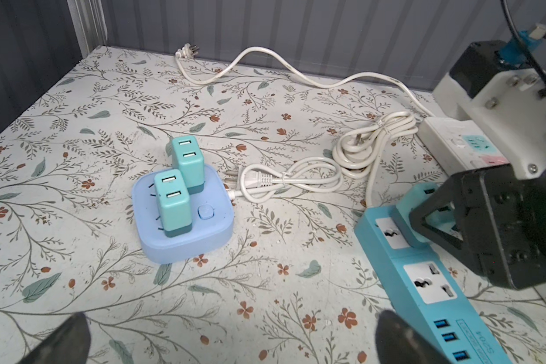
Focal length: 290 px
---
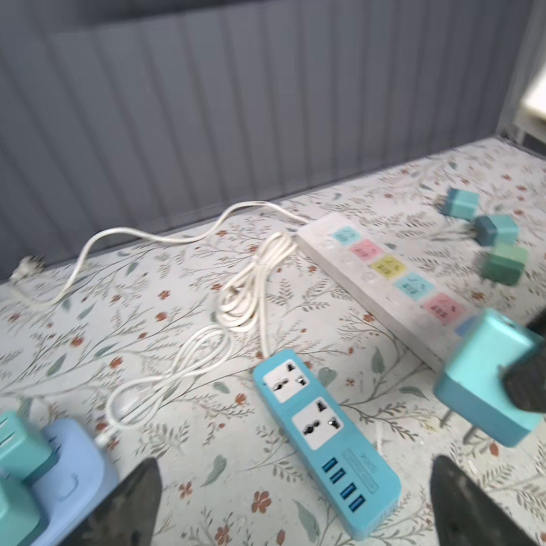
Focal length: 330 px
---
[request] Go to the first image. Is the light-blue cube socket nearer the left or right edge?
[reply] left
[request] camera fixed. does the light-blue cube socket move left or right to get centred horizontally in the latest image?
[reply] left
